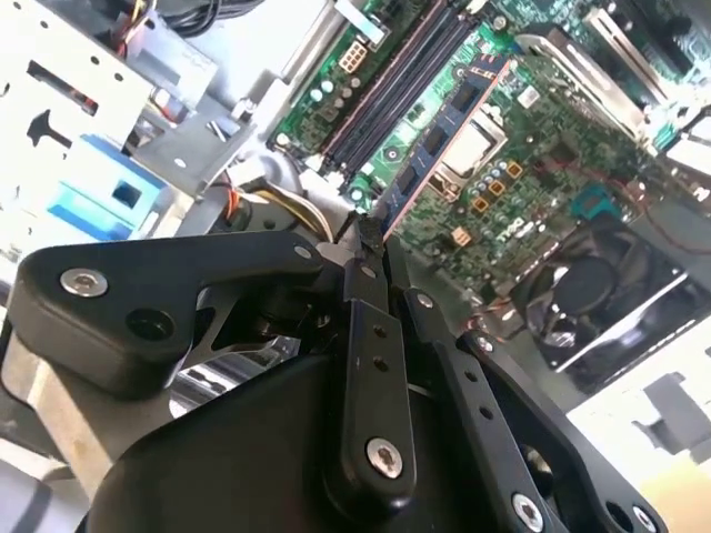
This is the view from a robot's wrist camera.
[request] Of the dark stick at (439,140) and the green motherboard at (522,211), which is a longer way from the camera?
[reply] green motherboard
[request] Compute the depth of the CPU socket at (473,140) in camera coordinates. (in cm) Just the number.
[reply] 33.3
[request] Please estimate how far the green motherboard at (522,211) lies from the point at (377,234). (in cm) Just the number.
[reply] 25.6
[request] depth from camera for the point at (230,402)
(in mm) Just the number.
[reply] 68
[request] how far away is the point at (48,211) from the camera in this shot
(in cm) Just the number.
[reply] 20.0
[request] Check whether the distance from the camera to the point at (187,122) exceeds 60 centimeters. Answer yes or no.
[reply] no
